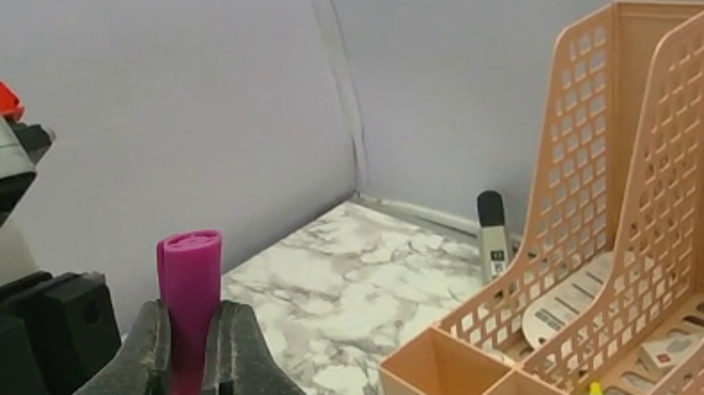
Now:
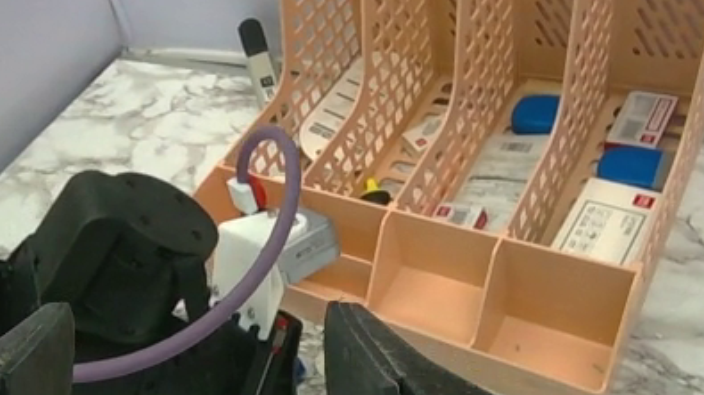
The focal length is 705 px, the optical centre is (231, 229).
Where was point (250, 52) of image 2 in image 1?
[484, 223]
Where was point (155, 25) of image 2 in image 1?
[392, 178]
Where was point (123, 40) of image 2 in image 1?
[357, 184]
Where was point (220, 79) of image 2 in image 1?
[446, 242]
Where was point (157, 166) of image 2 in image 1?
[364, 312]
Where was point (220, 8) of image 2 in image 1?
[461, 174]
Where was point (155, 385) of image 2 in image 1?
moved
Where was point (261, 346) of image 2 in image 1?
out of view
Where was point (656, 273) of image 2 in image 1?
out of view
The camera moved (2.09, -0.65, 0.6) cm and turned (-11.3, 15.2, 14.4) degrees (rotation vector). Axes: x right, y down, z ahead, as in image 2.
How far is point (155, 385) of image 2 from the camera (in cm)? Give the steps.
Match in image 1: it moved, so can't triangulate
Depth by eye: about 35.2 cm
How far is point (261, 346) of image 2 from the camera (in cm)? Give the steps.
Match in image 1: out of view, so can't triangulate
Depth by eye: about 37.5 cm
